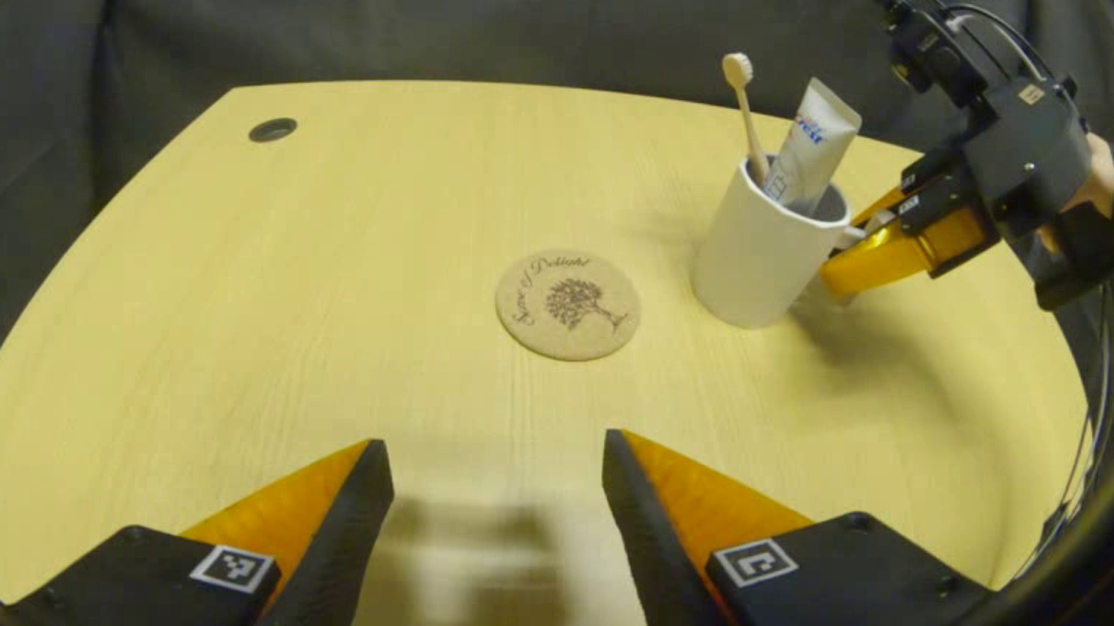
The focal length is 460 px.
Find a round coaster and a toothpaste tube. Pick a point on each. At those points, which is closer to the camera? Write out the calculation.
Round coaster: pixel (562, 292), depth ≈ 30.8 cm
Toothpaste tube: pixel (821, 132), depth ≈ 18.5 cm
Depths: 18.5 < 30.8
Answer: toothpaste tube
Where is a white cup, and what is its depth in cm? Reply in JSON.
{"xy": [763, 253], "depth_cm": 24.4}
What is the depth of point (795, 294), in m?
0.262
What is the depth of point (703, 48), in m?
0.556
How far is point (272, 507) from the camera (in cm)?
9.5
